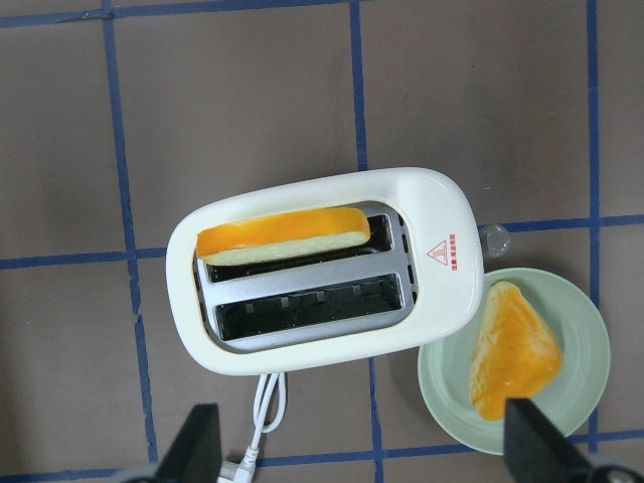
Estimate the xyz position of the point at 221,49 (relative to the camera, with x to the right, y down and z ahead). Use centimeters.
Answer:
(-10.5, -18.7, 46.1)

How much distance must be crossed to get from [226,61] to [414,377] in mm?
381

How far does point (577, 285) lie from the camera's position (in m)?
0.495

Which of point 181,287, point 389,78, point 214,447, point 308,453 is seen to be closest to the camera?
point 214,447

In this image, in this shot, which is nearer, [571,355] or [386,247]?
[386,247]

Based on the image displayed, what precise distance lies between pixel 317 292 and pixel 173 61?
28.2 cm

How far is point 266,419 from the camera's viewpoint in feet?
1.641

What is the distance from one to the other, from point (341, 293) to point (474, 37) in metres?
0.300

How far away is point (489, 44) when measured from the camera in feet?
1.530

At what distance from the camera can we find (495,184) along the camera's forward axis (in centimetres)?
48.2

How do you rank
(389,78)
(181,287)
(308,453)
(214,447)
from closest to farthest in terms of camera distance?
1. (214,447)
2. (181,287)
3. (389,78)
4. (308,453)

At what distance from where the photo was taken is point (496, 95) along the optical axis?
1.548ft

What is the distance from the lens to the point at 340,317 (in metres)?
0.332

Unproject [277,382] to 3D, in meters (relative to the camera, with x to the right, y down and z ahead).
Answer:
(-0.054, 0.154, 0.496)

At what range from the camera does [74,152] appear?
0.469 m

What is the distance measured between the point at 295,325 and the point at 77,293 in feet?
0.929

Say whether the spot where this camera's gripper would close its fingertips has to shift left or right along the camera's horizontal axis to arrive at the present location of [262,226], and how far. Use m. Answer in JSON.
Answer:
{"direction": "left", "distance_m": 0.045}

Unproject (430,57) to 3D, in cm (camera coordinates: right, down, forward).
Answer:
(10.2, -18.1, 46.7)

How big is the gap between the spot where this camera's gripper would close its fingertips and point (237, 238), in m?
0.120

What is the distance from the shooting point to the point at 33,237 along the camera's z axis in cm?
47.8

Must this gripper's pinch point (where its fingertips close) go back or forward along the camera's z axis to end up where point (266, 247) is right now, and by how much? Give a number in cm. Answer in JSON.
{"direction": "forward", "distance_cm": 9.6}

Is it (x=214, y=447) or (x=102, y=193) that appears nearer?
(x=214, y=447)

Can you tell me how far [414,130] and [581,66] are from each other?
0.594ft

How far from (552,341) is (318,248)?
0.966ft

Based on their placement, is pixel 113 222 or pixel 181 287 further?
pixel 113 222

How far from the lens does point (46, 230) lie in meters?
0.477

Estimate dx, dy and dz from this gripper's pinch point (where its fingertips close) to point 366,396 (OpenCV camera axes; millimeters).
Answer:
(31, 111, 343)
